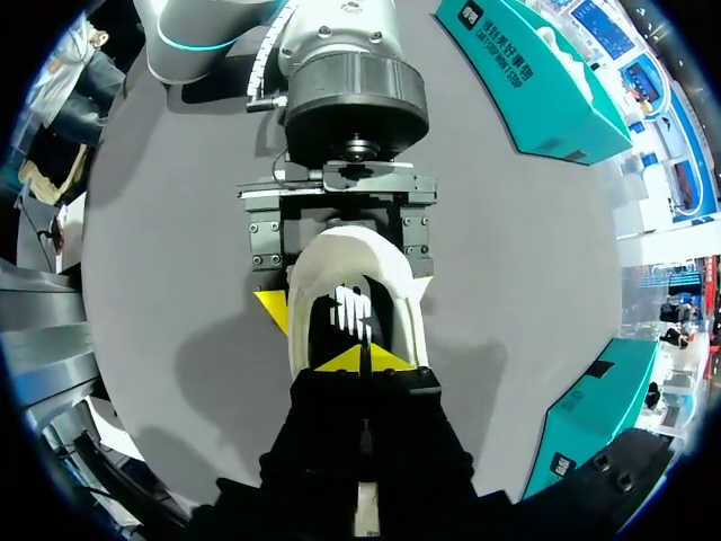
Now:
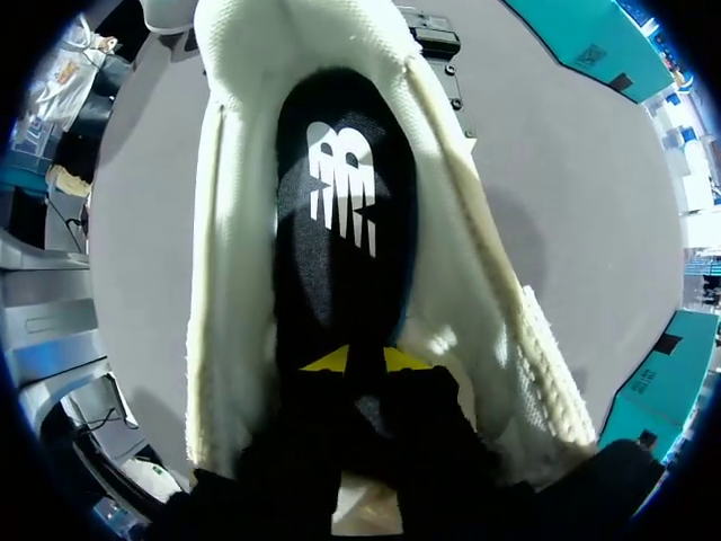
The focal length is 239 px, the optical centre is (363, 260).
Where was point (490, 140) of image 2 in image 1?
[443, 247]
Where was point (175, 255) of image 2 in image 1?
[197, 325]
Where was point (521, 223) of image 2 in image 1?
[457, 307]
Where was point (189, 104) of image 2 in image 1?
[194, 178]
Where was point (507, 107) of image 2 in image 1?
[461, 214]
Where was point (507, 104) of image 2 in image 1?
[462, 210]
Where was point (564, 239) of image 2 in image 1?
[491, 312]
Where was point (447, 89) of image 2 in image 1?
[419, 238]
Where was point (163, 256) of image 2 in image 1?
[185, 324]
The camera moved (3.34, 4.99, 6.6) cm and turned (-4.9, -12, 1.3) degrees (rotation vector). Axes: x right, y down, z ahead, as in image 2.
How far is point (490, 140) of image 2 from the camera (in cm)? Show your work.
Match in image 1: (443, 247)
Lens distortion: too large to triangulate
Estimated depth ≈ 13.4 cm
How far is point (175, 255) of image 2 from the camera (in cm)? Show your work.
Match in image 1: (197, 325)
Lens distortion: too large to triangulate
Estimated depth ≈ 14.1 cm
